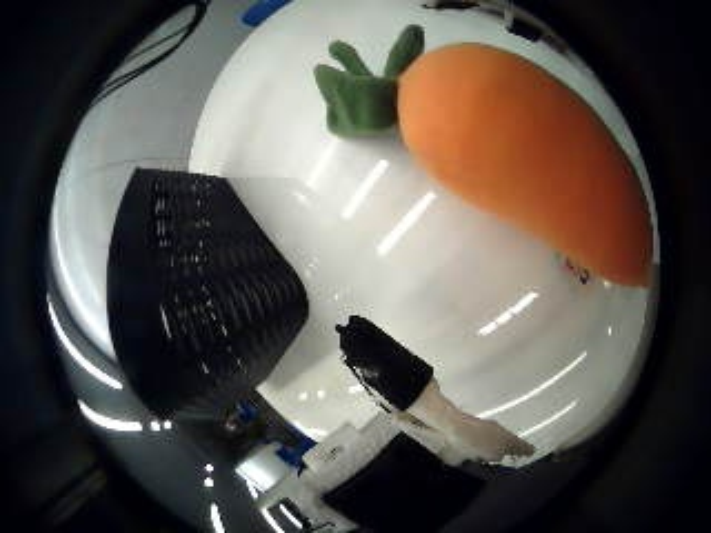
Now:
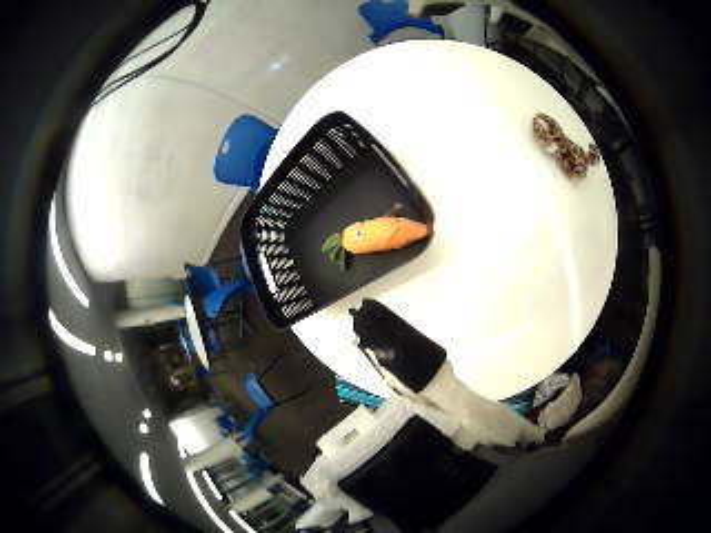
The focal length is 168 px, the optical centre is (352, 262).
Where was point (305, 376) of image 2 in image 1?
hidden
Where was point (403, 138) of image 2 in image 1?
[243, 129]
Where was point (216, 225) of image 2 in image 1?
hidden
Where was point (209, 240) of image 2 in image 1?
hidden
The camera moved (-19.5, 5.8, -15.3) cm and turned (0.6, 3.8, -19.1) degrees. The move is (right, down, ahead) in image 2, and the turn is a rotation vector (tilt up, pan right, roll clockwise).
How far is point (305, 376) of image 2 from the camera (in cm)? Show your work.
Match in image 1: hidden, so can't triangulate
Estimated depth ≈ 159.5 cm
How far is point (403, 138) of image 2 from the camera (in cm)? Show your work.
Match in image 1: (243, 129)
Lens distortion: too large to triangulate
Estimated depth ≈ 29.9 cm
